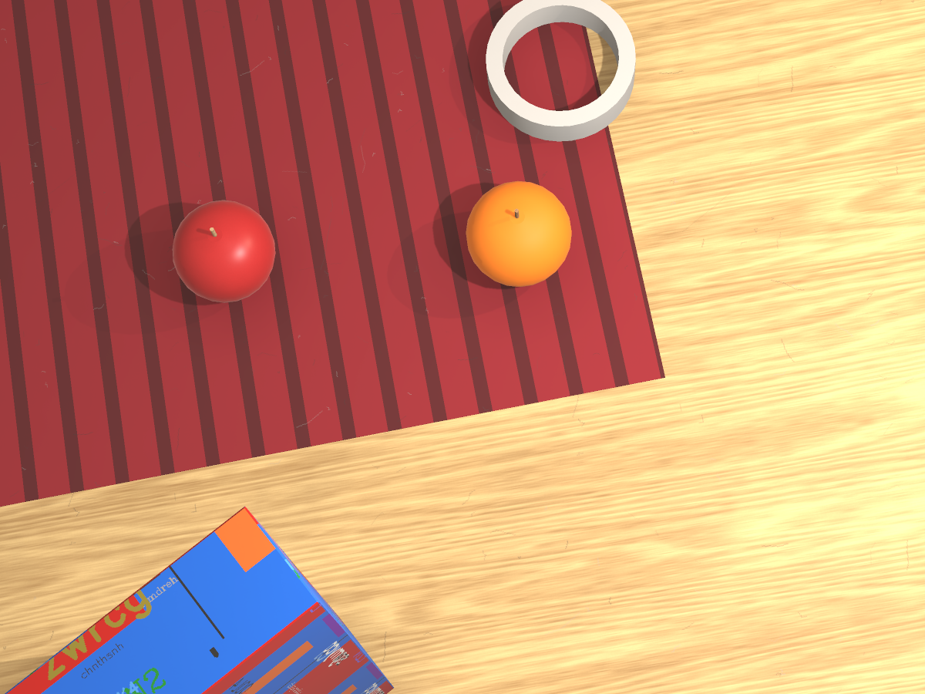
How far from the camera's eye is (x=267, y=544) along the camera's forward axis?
2.600 feet

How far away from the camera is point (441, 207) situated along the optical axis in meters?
1.185

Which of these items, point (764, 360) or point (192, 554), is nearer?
point (192, 554)

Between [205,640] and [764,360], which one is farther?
[764,360]

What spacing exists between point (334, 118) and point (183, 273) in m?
0.156

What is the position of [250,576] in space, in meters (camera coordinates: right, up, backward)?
(-0.092, -0.100, -0.789)

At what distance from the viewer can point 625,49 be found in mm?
1184

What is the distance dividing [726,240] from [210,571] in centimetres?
49.7

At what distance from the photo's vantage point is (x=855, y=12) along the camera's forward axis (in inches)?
47.55

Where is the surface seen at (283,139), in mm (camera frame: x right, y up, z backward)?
(-119, 138, -1207)

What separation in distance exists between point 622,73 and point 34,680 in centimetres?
58.7

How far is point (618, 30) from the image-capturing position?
118.8 centimetres

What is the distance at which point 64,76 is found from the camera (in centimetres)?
123.0

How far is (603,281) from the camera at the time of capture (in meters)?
1.163

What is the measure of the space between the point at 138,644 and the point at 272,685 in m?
0.093

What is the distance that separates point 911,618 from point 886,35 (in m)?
0.386

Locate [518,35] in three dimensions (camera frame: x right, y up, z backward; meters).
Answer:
(0.037, 0.208, -1.211)

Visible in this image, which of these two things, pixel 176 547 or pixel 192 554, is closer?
pixel 192 554

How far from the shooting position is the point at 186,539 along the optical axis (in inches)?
44.54

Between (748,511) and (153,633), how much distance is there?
0.453 metres

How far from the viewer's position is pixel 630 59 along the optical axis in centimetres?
118.1
